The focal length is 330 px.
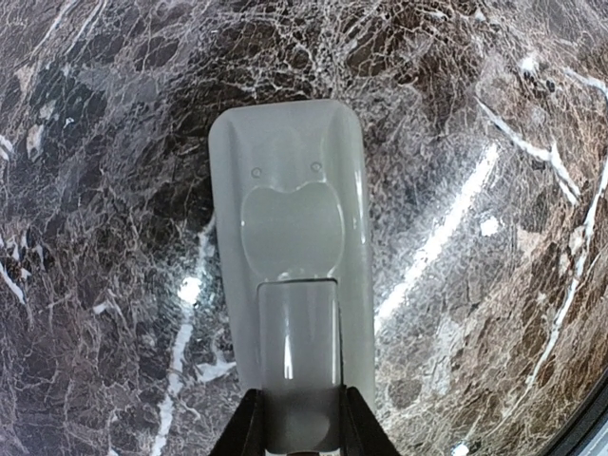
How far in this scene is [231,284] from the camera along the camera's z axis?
101 mm

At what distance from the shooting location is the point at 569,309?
0.12 meters

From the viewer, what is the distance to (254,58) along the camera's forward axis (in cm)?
10.9

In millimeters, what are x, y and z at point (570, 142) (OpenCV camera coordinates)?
(128, -41, 110)

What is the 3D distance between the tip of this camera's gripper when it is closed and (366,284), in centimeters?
4.2

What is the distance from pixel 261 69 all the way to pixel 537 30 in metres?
0.13

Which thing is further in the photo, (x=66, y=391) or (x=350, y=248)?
(x=66, y=391)

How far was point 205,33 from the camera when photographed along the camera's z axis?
0.11 m

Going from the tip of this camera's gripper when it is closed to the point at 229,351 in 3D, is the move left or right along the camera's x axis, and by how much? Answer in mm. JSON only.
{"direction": "left", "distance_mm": 29}

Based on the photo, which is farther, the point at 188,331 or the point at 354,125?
the point at 188,331

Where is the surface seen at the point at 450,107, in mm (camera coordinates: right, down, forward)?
(60, -47, 110)

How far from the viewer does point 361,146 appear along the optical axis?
0.320 ft

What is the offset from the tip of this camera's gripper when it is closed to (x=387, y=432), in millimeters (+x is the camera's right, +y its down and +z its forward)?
(40, 41, 35)

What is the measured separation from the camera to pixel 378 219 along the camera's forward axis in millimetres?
116

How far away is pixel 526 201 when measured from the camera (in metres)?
0.11

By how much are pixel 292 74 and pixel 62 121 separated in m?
0.10

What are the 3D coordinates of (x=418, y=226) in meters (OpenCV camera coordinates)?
(0.046, -0.001, 0.116)

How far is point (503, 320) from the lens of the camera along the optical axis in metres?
0.12

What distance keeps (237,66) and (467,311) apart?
0.13m

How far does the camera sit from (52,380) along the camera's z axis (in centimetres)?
12.7

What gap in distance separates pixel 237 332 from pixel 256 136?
6.2 centimetres

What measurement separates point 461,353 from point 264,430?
0.09 metres

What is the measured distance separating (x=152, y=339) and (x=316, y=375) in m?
0.07

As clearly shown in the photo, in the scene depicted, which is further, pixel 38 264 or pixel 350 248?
pixel 38 264

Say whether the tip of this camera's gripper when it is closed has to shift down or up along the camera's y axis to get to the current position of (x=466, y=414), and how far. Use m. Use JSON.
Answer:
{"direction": "down", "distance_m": 0.037}
